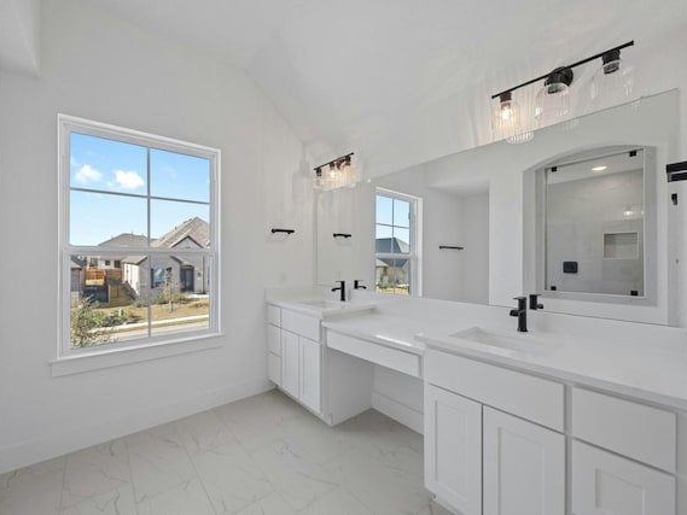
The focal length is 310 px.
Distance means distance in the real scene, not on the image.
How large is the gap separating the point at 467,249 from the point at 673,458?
4.38 ft

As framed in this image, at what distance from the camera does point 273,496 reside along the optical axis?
67.8 inches

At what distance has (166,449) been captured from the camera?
2.17 meters

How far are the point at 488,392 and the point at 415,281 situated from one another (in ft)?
3.75

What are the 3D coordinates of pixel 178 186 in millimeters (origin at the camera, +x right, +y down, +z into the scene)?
(-1410, -609, 2706)

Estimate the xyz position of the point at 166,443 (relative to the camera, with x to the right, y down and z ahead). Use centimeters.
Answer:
(-125, 131, 223)

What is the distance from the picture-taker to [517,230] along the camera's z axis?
6.00 ft

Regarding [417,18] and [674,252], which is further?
[417,18]

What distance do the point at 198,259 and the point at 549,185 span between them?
2.69m

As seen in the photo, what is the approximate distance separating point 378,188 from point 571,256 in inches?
59.7

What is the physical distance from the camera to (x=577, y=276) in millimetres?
1612

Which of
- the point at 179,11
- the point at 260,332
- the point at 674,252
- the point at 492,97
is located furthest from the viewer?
the point at 260,332

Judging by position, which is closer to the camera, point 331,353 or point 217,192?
point 331,353

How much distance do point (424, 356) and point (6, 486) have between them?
2483 millimetres

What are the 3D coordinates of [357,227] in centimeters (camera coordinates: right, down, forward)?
(14, -28, 288)

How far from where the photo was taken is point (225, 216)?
2.82 metres

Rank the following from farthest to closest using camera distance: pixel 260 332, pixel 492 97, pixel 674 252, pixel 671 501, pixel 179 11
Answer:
pixel 260 332 → pixel 179 11 → pixel 492 97 → pixel 674 252 → pixel 671 501

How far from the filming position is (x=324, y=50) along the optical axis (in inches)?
95.5

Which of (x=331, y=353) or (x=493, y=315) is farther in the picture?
(x=331, y=353)

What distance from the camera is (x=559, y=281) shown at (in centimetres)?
166

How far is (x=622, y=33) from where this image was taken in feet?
4.67

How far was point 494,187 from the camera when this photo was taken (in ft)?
6.37

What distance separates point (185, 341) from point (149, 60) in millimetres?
2239
